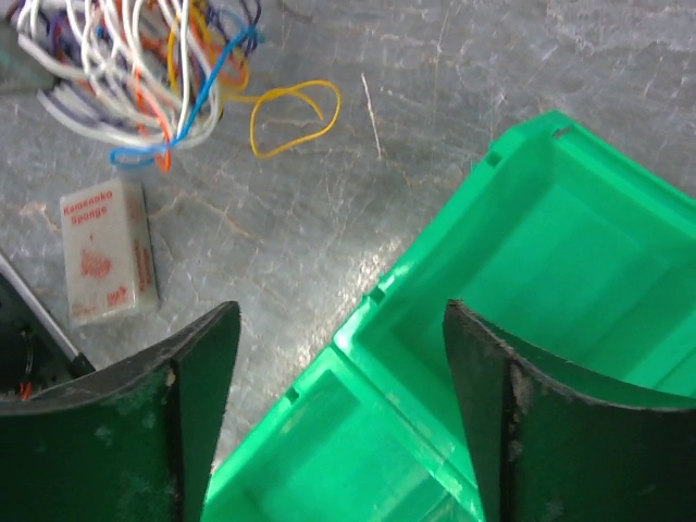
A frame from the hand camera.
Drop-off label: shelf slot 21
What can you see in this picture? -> I see my two dark gripper fingers over a grey surface with plastic bins, a packaged sponge and a tangle of colourful bands or cords.
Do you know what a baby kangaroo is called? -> A joey.
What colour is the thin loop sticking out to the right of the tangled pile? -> The loop is yellow.
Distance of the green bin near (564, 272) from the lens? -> 26.0 centimeters
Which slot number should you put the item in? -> Slot 21.
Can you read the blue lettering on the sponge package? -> The lettering is red, not blue.
